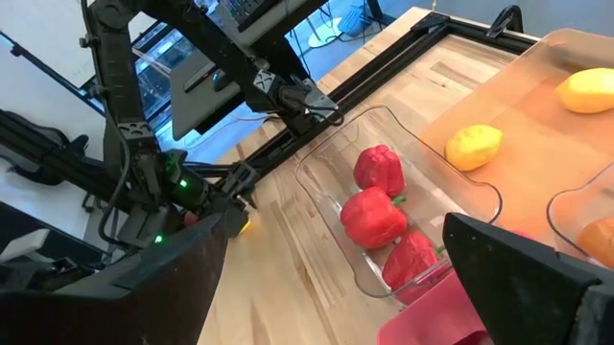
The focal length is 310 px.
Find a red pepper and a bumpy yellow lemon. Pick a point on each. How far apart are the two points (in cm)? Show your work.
Red pepper: at (374, 220), depth ≈ 39.9 cm
Bumpy yellow lemon: at (472, 148), depth ≈ 41.2 cm
Gap in the image plane ≈ 16.2 cm
Depth gap = 41.2 - 39.9 = 1.3 cm
Total distance = sqrt(gap in the image plane^2 + depth gap^2) = sqrt(16.2^2 + 1.3^2) = 16.3 cm
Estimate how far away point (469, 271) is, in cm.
9.3
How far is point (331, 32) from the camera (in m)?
2.806
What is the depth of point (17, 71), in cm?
250.1
